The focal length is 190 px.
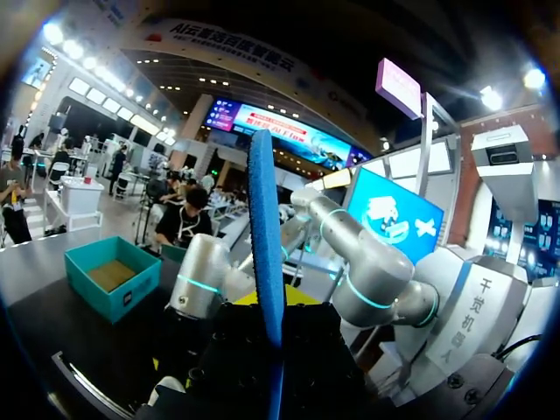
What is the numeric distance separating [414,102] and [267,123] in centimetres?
541.1

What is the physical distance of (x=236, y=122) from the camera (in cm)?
606.6

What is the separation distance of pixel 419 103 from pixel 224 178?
20.561 ft

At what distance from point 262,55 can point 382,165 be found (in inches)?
183.30

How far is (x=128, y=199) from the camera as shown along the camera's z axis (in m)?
3.737

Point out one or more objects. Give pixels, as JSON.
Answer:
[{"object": "insole", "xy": [264, 237]}]

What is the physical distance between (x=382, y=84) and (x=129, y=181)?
17.440 ft

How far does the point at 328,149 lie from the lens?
6108mm

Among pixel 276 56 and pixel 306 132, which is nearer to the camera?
pixel 276 56

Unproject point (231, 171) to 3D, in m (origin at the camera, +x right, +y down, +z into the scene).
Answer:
(-1.740, -1.561, 6.550)

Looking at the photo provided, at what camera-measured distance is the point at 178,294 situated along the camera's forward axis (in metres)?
0.323

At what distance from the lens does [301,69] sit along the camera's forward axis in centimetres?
423.7

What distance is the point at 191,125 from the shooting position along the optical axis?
5.799m

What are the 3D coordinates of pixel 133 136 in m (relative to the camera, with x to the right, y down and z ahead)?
(-5.032, -2.713, 4.510)

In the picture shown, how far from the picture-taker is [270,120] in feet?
19.861

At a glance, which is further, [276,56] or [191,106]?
[191,106]

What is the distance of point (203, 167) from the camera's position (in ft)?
20.484

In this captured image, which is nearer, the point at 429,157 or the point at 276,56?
the point at 429,157
